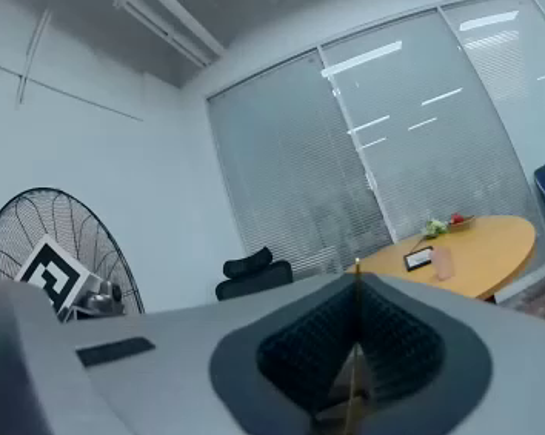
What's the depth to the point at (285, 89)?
5.6 ft

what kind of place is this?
It looks like an office-type room with white walls and big glass panels with blinds.

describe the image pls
A tilted wide-angle view past dark gripper fingers over a grey surface, with a black wire fan and a black-and-white marker on the left, a black chair by glass panels with blinds, and a rounded wooden table holding a few items on the right.

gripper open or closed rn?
Looks closed, tips together

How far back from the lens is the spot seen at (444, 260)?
2.1 ft

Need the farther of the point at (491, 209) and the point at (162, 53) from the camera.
the point at (162, 53)

